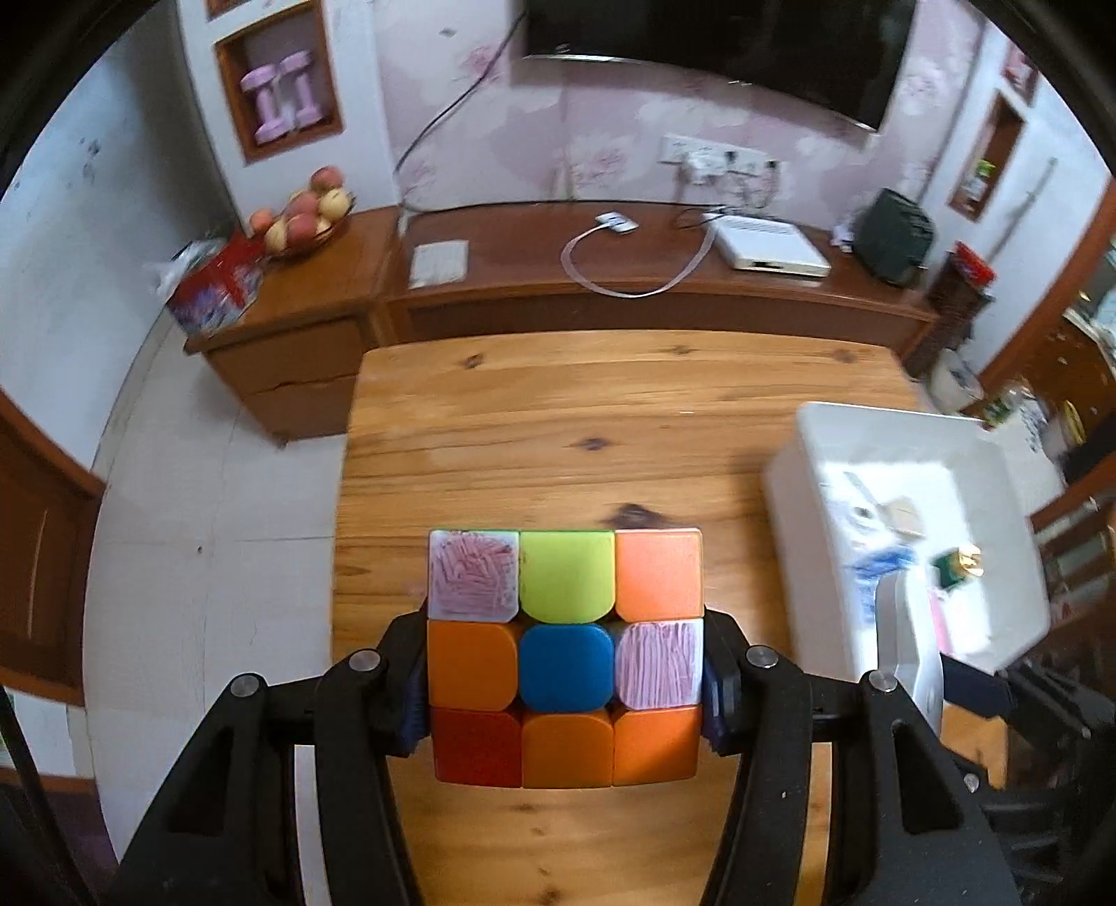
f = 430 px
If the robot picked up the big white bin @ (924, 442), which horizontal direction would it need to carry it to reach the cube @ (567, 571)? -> left
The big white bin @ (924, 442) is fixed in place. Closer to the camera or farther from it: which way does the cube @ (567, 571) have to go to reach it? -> farther
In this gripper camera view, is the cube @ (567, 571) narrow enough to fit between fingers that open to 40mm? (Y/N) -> Y
